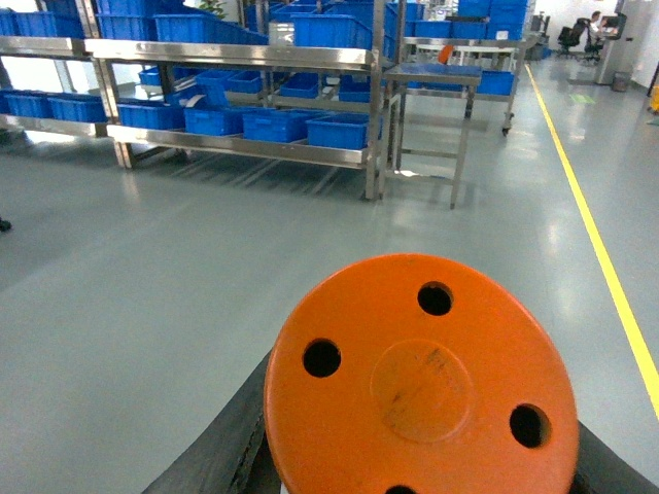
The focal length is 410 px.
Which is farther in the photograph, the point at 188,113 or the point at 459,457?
the point at 188,113

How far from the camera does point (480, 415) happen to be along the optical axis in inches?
2.68

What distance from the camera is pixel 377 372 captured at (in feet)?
0.230

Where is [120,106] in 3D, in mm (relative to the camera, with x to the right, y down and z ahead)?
(-1450, -1016, 2757)

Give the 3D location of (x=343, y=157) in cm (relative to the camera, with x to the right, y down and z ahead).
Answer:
(3.8, -58.5, 243.4)

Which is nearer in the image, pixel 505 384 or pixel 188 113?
pixel 505 384

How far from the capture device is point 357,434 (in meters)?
0.069

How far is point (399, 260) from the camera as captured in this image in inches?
2.77

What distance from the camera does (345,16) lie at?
208.5cm

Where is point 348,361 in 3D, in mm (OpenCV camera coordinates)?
(2, 18, 70)

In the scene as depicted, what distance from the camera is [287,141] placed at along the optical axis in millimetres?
2583

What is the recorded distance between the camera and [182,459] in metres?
0.070

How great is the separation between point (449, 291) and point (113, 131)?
10.830ft

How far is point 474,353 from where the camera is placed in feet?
0.227

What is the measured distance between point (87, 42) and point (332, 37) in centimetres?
160.9

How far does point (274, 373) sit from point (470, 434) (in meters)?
0.034

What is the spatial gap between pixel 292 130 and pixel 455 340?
268.0 cm

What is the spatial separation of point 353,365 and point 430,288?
1.9 cm

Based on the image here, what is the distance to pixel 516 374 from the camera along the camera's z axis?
6.8cm

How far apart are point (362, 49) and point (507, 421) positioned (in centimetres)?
232.6
